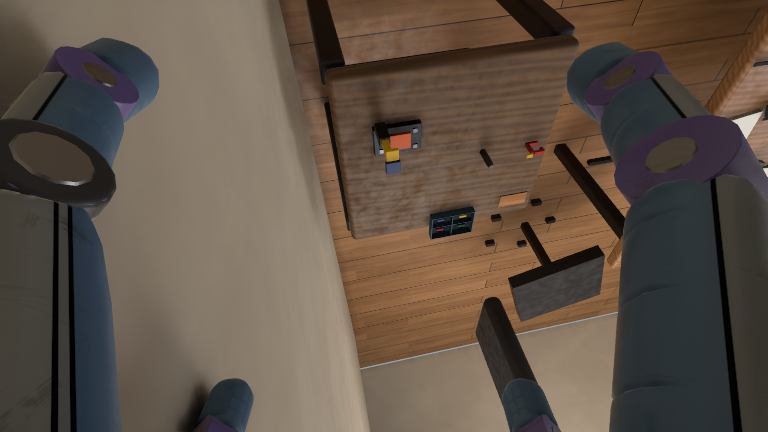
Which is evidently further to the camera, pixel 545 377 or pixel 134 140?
pixel 545 377

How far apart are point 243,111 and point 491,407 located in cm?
393.0

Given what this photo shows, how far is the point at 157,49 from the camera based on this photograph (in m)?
0.222

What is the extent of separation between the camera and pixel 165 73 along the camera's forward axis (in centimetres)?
22.7

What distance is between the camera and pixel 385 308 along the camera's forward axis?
3.176 meters

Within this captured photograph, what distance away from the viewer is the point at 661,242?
0.066 metres

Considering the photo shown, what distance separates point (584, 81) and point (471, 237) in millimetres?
2636

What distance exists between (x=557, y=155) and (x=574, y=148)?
0.145 m

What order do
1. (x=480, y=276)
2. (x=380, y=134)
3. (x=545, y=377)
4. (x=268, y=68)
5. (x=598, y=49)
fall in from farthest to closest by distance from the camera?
(x=545, y=377) > (x=480, y=276) > (x=380, y=134) > (x=268, y=68) > (x=598, y=49)

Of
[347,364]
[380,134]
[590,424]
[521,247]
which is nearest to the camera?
[380,134]

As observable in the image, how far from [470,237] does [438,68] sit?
192.0 centimetres

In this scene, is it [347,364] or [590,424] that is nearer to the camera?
[347,364]

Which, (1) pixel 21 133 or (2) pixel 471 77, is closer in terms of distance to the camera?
(1) pixel 21 133

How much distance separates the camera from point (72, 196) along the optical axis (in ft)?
0.233

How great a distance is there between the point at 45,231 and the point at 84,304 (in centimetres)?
1.4

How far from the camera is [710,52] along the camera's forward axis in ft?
6.425

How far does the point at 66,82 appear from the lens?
9.2cm

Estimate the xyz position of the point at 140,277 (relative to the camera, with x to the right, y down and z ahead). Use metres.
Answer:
(-0.097, 0.025, 0.161)

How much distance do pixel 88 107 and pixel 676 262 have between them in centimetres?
11.9

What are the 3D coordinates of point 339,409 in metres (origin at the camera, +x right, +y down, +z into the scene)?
(-0.098, 0.427, 0.891)

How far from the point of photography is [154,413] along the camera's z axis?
0.153 meters

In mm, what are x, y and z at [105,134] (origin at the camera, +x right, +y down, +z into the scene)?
(-63, -18, 91)

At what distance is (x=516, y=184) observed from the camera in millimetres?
1236
